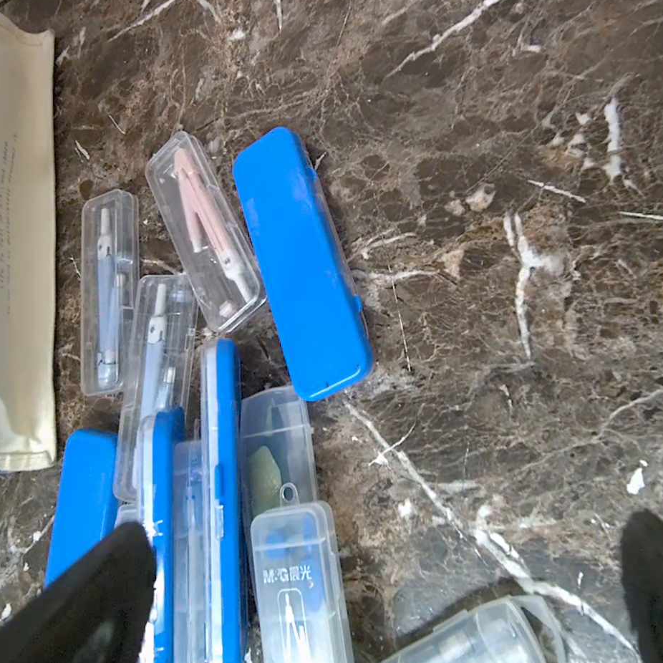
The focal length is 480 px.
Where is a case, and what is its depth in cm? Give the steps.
Location: (112, 210)
Edge pixels: (108, 192), (108, 394)
Span in the image = 394 - 192 = 202 px
Actual span ≈ 14.0 cm
Depth = focal length × actual span / span in the image = 480 × 14.0 / 202 = 33.3 cm
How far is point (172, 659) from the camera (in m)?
0.247
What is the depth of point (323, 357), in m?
0.266
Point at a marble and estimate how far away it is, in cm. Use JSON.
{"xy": [656, 130], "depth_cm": 23.4}
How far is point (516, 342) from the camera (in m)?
0.244
